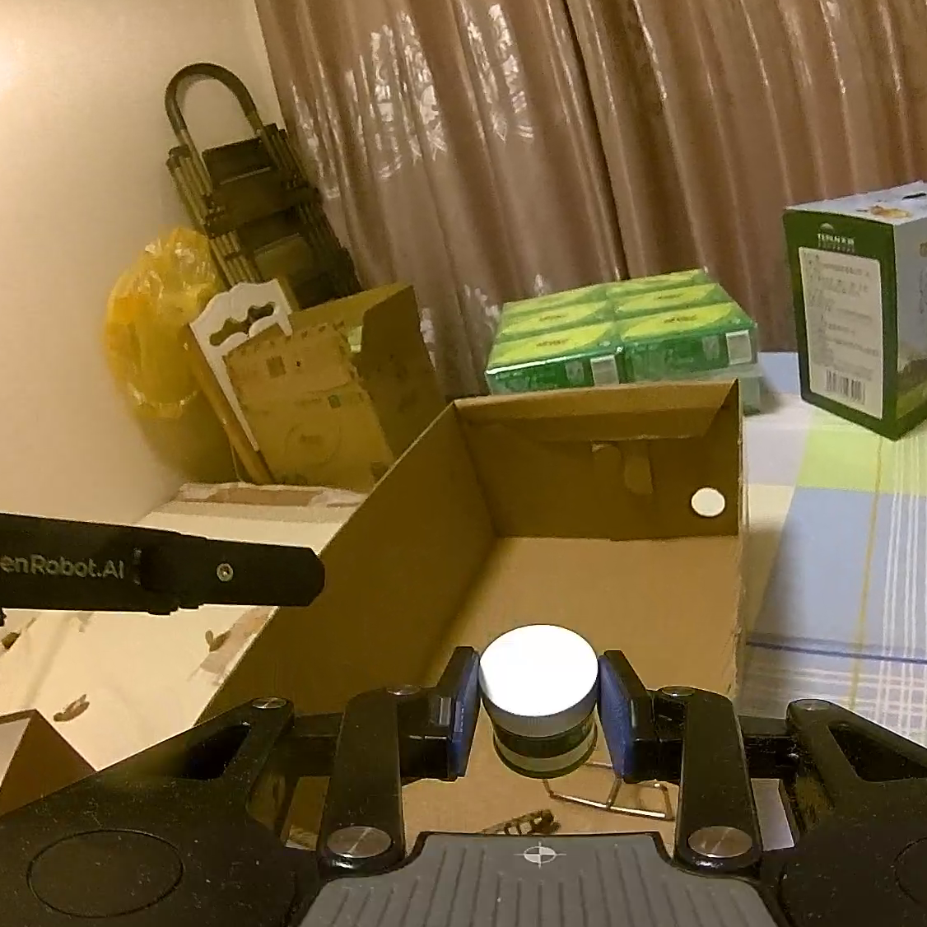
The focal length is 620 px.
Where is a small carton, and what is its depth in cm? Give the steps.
Pixel: (574, 357)
Opposite edges: (488, 364), (619, 352)
Span in pixels = sqrt((619 - 488)**2 + (364 - 352)**2) = 132 px
Real span ~ 12.7 cm
Distance = focal length * real span / span in pixels = 620 * 12.7 / 132 = 59.7 cm
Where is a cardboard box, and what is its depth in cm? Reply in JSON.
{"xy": [899, 276], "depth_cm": 41.4}
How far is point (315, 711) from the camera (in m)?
0.302
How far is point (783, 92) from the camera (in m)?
1.073
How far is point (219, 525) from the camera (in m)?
1.290
